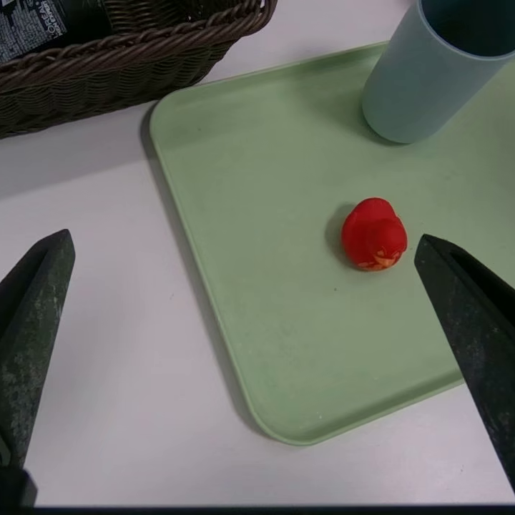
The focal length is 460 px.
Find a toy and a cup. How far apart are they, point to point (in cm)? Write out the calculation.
Toy: pixel (375, 234), depth ≈ 29.9 cm
Cup: pixel (440, 68), depth ≈ 28.0 cm
Offset across the image ≈ 10.7 cm
Depth offset = 29.9 − 28.0 = 1.9 cm
Straight-line distance = √(offset across the image² + depth offset²) = √(10.7² + 1.9²) = 10.9 cm
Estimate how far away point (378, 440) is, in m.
0.295
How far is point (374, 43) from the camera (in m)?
0.392
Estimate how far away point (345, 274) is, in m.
0.328
